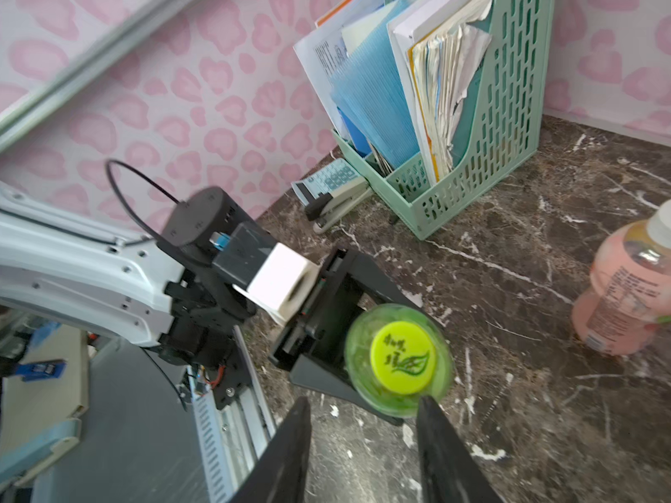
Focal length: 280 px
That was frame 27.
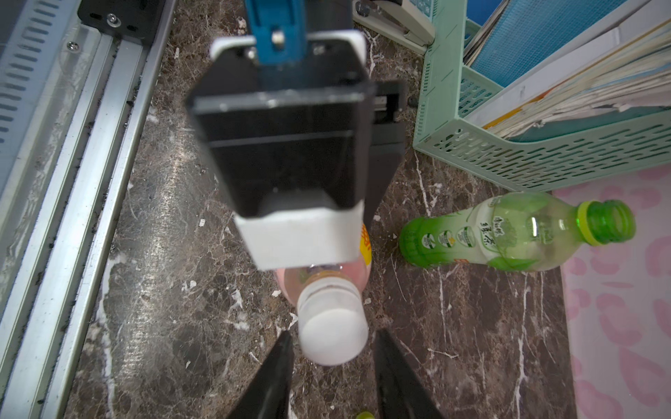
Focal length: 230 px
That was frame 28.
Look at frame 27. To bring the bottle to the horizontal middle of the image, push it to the left.
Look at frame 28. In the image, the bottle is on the right.
